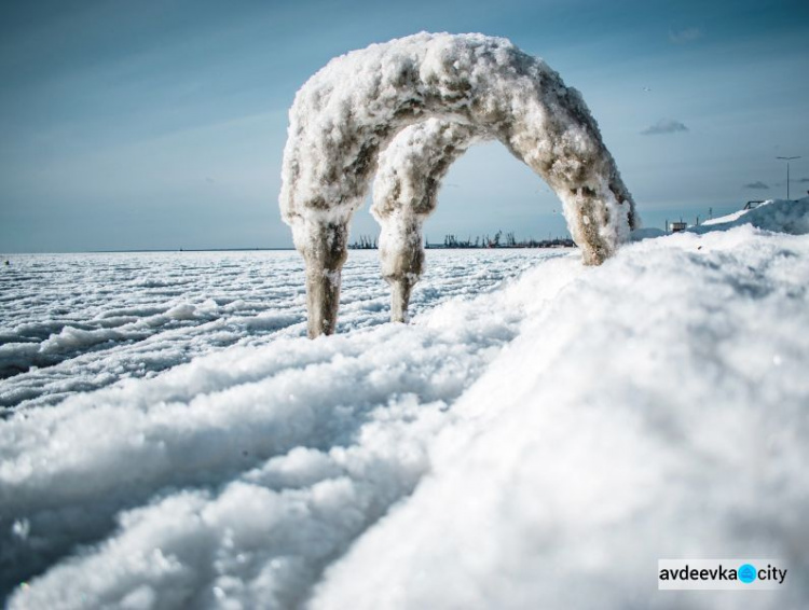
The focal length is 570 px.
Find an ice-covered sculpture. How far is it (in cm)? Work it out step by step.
Position in the image: (464, 114)
Endpoints: (283, 176), (597, 127)
Span in pixels = √((597 − 283)² + (176 − 127)²) = 318 px
Real span ≈ 78.0 cm
Distance = focal length × real span ÷ span in pixels = 570 × 78.0 ÷ 318 = 139.8 cm
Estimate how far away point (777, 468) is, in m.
0.455
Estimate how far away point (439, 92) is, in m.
1.376
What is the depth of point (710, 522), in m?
0.440
